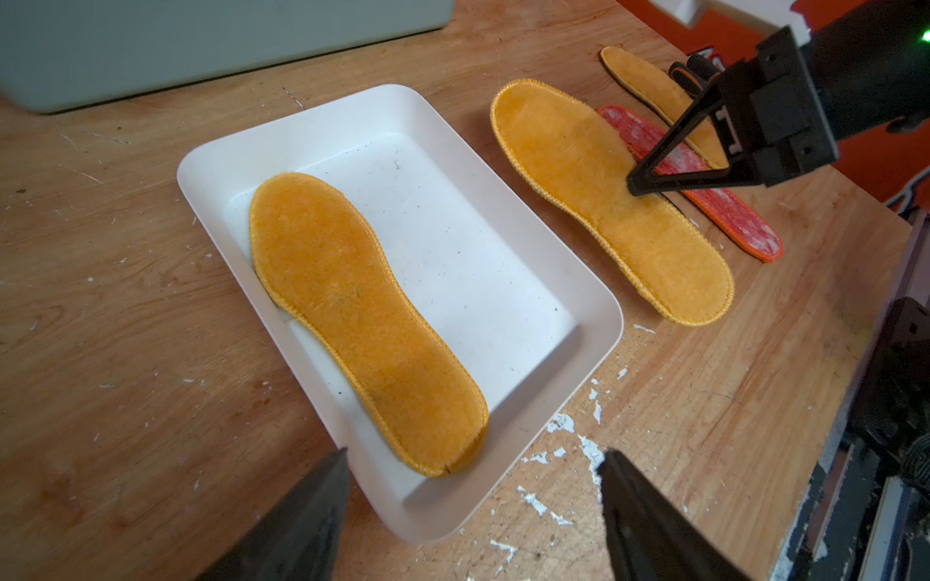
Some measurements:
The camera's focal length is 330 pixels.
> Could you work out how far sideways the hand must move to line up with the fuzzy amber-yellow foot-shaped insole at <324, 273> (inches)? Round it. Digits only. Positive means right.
-4
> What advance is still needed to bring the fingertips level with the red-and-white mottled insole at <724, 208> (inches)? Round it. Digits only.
11
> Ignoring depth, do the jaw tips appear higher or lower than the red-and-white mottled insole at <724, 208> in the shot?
lower
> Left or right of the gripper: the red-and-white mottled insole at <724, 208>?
right
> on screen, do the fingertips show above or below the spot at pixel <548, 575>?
above
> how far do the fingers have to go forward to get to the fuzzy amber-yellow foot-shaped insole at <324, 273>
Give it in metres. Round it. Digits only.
0.14
